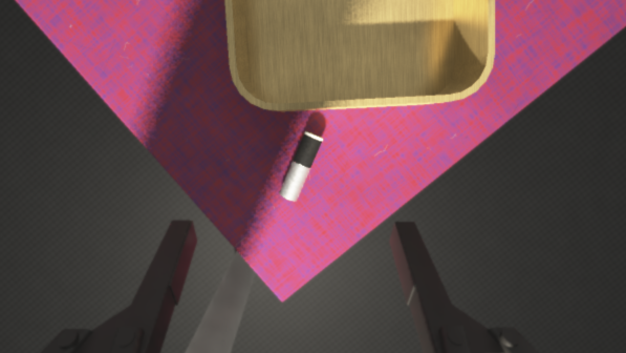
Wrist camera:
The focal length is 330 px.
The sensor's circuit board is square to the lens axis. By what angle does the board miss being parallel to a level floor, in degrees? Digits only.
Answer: 10
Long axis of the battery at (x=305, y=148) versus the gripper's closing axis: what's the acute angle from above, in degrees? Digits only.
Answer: 68
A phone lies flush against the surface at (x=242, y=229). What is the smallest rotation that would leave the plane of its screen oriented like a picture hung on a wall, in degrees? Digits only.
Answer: 90
